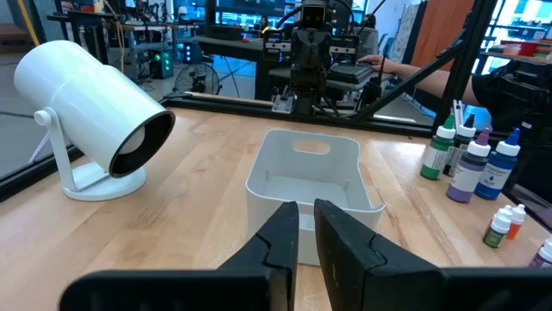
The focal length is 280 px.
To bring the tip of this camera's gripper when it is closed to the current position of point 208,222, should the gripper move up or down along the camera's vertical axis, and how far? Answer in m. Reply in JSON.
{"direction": "down", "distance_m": 0.060}

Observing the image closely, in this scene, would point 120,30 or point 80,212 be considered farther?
point 120,30

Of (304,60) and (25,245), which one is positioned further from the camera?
(304,60)

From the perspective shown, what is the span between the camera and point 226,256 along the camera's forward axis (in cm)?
30.1

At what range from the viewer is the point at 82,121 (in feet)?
1.02

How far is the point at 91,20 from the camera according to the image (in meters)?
3.42

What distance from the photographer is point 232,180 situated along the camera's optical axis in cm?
44.2

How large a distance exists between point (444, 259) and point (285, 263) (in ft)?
1.13

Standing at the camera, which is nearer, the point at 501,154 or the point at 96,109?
the point at 96,109

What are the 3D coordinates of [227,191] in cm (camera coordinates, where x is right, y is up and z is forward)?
(-7.5, -4.8, 41.5)

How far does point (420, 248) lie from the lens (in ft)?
1.12

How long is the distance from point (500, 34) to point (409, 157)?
4.41m

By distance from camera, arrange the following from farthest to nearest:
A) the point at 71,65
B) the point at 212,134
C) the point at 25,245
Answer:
the point at 212,134 > the point at 71,65 > the point at 25,245

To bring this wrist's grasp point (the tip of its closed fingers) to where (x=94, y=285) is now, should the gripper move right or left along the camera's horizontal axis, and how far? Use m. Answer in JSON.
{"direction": "left", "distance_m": 0.034}

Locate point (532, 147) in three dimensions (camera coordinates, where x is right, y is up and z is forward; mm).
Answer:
(668, 30, 726)

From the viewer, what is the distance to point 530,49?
3237mm

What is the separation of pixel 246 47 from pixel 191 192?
89.9 centimetres

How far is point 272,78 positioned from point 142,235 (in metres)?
0.91

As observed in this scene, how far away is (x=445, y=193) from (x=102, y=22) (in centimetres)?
427.4

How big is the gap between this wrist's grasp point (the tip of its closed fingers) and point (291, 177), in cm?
35.0

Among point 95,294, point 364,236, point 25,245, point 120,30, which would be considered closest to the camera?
point 95,294

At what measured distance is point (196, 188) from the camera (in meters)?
0.41

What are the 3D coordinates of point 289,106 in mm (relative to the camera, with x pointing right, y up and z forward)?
(31, 145, 779)

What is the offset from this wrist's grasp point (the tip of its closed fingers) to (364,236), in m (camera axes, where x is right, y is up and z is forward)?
(0.013, -0.001, -0.036)

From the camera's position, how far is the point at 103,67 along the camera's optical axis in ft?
1.12

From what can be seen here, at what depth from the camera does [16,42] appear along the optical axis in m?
4.65

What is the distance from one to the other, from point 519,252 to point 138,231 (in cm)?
47.1
